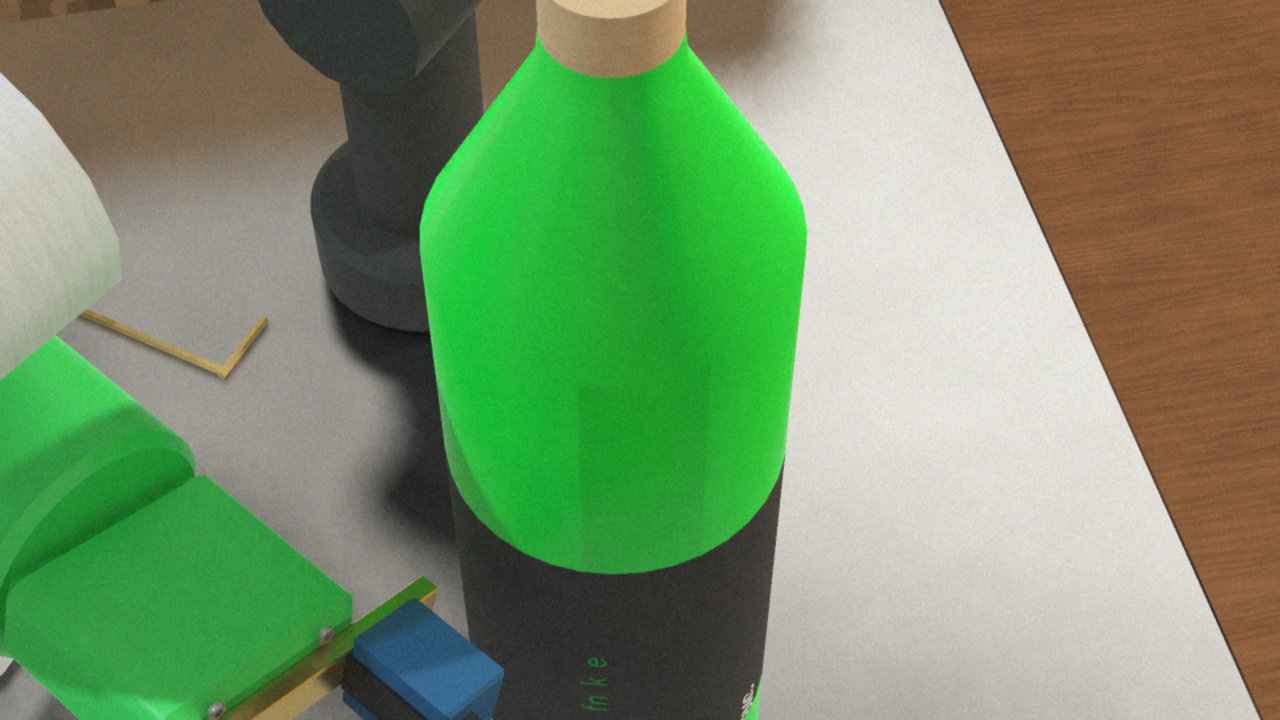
How far is the hex key at pixel 178,351 from where the picture was taken, in inches?
Estimated at 28.7 inches.
Determine whether the spot at 44,3 or the spot at 1098,554 is closer to the camera.
The spot at 1098,554, I think.
depth of the spot at 627,541
Measure in inches.
19.0 inches.
How far are the hex key at pixel 178,351 and the spot at 951,220 from each other, in inches?
Estimated: 11.5 inches.
If I'm looking through this camera, how far away is the spot at 951,220, in inches?
Depth: 30.4 inches.
What's the z-distance of the spot at 499,560 from the camera, in inches?
I'd estimate 20.1 inches.
Distance of the spot at 1046,472 from the lens, in inches?
Around 27.6 inches.
If I'm looking through this camera, how far away is the spot at 339,159, in inches?
It's about 29.2 inches away.
